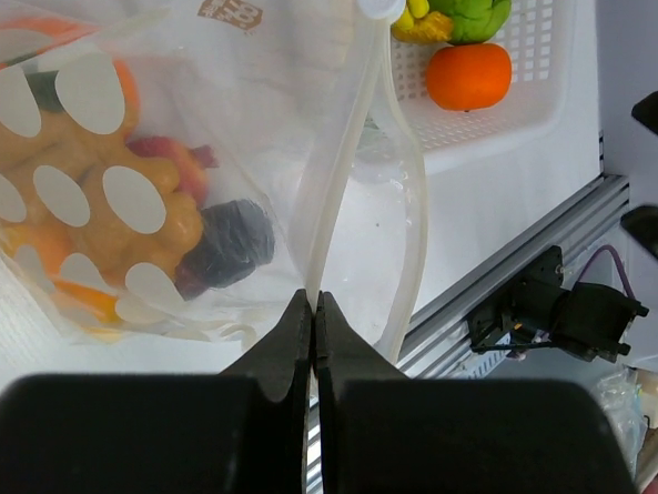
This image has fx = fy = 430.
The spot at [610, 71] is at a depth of 63.8 cm.
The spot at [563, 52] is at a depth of 38.1 cm.
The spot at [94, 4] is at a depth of 27.4 cm.
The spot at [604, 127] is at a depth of 69.3 cm.
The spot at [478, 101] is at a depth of 38.7 cm.
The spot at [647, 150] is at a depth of 68.0 cm.
